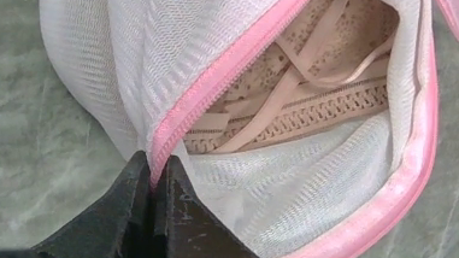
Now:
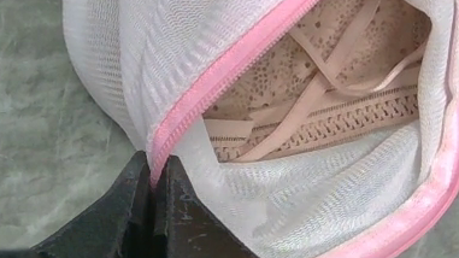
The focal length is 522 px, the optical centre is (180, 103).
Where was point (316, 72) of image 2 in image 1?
[289, 65]
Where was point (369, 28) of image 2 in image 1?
[339, 22]
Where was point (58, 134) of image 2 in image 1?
[38, 130]
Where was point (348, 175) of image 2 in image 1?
[322, 162]
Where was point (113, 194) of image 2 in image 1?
on the gripper
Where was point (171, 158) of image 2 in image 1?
on the gripper
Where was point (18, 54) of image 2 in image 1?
out of view
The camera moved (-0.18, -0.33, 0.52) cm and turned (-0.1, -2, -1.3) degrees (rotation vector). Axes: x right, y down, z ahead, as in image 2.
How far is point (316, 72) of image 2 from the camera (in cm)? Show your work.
In image 1: (289, 65)
Lens distortion: small
Corrected for the turn = (289, 65) rotated by (0.1, 2, 1.3) degrees = (309, 66)
Parallax in x = 309 - 316 = -7 px, too small to triangulate
Estimated depth ~ 24.3 cm
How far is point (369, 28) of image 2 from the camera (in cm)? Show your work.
In image 1: (339, 22)
Lens distortion: small
Corrected for the turn = (339, 22) rotated by (0.1, 2, 1.3) degrees = (361, 24)
Parallax in x = 361 - 369 = -8 px, too small to triangulate
Estimated depth ~ 24.0 cm
